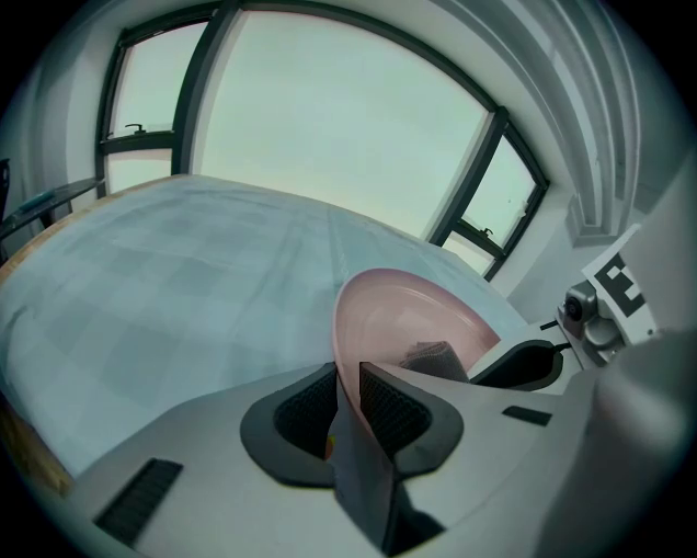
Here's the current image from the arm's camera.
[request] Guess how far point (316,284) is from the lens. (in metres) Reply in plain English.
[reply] 0.199 metres from the camera.
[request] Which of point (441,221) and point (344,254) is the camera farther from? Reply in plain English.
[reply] I'd go with point (441,221).
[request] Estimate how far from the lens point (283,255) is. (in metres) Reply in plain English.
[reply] 0.222 metres.
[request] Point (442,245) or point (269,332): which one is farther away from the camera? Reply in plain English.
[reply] Point (442,245), I'd say.
